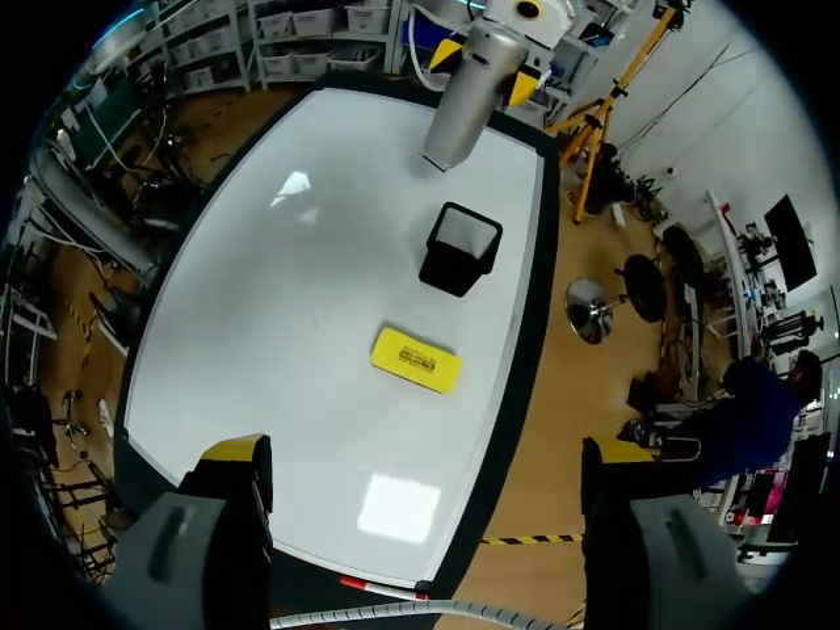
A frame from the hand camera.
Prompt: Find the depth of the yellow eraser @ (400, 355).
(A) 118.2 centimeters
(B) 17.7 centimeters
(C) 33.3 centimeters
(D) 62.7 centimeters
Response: (C)

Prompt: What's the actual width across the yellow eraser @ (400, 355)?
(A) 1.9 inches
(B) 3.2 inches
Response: (A)

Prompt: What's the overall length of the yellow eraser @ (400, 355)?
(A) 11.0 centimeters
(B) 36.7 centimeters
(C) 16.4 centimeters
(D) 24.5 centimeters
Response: (A)

